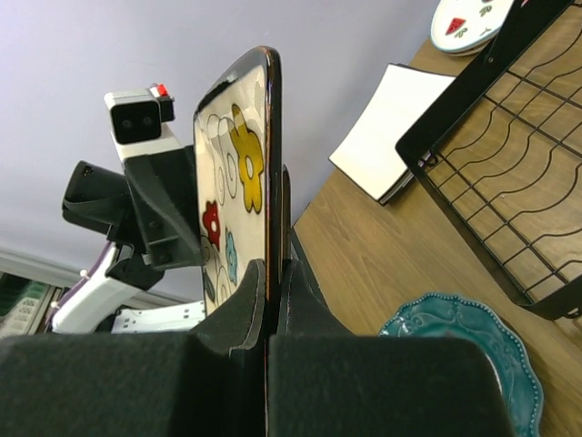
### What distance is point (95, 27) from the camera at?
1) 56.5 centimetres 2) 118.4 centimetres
1

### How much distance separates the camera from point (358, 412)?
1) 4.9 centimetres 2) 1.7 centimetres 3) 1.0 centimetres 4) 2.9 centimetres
4

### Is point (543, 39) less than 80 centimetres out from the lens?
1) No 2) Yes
2

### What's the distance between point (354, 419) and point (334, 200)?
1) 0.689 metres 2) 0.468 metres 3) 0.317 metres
1

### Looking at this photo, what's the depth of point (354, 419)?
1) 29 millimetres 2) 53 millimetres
1

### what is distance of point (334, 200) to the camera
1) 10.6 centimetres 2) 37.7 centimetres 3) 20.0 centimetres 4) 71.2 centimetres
4

